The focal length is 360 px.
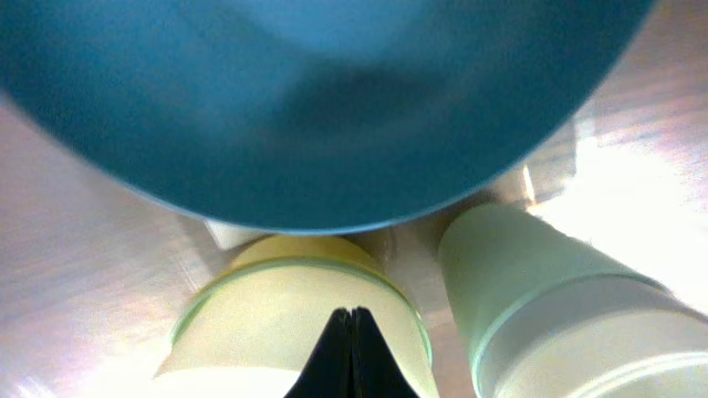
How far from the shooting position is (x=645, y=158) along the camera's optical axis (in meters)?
0.208

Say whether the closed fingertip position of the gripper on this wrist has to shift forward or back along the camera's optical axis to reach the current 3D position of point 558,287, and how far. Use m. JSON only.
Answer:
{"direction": "forward", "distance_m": 0.021}

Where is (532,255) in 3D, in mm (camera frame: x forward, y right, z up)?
(136, 68, -21)

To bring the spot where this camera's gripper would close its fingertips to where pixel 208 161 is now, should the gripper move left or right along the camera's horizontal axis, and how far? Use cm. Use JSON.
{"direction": "left", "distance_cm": 5.1}

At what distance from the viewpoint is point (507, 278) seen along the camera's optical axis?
0.134 metres

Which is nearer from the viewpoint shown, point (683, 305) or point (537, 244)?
point (683, 305)

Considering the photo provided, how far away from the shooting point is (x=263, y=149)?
140mm

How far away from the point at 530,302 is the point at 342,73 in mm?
115

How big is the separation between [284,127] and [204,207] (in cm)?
5.1

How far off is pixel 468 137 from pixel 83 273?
0.224m

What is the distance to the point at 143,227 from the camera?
0.200 m

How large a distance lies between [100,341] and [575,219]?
30.9 cm

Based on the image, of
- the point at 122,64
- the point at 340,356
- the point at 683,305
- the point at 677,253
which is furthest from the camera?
the point at 677,253

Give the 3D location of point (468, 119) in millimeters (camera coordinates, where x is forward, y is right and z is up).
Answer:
(134, 42, 30)

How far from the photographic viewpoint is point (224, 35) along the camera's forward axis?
14.5 centimetres

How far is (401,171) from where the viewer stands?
0.131 metres

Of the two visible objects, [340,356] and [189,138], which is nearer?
[340,356]

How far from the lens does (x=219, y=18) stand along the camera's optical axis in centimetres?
14.3

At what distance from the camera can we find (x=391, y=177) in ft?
0.428

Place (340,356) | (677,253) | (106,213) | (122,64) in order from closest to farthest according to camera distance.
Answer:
(340,356)
(122,64)
(106,213)
(677,253)

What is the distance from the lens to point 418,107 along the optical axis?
148 millimetres

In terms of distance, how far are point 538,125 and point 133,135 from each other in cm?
13.4

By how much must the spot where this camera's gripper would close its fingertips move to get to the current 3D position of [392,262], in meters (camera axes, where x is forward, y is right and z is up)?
(0.125, 0.024, -0.004)

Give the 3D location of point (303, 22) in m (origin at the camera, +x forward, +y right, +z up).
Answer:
(0.148, -0.021, 0.073)

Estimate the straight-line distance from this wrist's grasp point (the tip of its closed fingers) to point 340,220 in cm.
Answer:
3.6

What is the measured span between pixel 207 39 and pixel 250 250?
0.104m

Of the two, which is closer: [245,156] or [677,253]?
[245,156]
